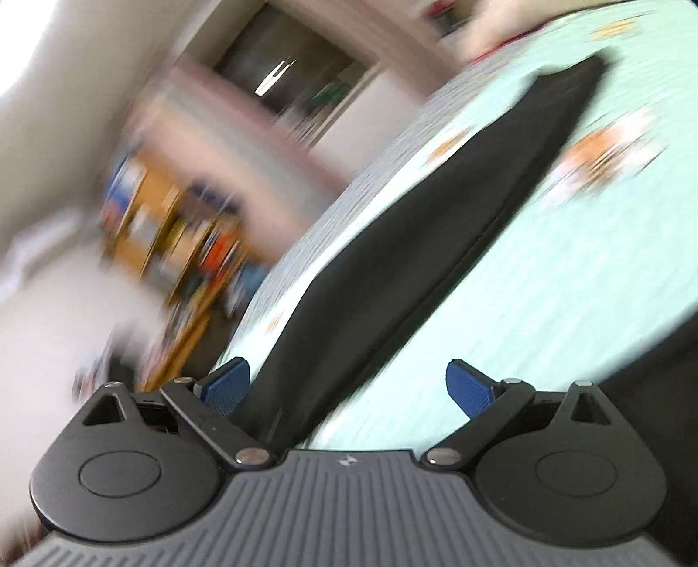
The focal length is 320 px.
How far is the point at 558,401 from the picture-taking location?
0.071 metres

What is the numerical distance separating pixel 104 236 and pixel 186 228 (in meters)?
1.069

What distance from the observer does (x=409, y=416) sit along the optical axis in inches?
6.98

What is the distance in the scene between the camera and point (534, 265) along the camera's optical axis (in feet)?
0.567

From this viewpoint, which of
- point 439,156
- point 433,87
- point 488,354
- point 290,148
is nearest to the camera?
point 488,354

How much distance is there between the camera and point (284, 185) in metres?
2.232

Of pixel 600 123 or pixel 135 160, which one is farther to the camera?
pixel 135 160

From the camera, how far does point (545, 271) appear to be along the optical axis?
161mm

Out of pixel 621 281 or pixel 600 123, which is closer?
pixel 621 281

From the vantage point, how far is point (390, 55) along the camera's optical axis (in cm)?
180.6

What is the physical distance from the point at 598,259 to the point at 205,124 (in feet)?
8.371

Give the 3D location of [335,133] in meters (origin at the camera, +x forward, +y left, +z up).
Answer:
(2.190, 0.094, 1.084)

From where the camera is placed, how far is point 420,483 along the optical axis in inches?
1.87

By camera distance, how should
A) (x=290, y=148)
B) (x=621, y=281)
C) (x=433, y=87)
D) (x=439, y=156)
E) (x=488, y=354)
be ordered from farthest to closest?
(x=290, y=148), (x=433, y=87), (x=439, y=156), (x=488, y=354), (x=621, y=281)

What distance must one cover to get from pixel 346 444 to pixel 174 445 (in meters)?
0.177

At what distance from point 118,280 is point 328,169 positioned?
6.762 feet

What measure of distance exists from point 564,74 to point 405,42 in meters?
1.965

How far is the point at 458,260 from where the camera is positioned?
0.757 ft

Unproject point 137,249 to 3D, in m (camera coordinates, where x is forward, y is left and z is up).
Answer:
(2.322, 1.783, 0.280)

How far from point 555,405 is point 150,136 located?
2901 mm

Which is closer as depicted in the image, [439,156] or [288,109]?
[439,156]

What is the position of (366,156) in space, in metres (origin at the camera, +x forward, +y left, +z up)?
(2.234, -0.133, 0.914)

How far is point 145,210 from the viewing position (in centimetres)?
215.1
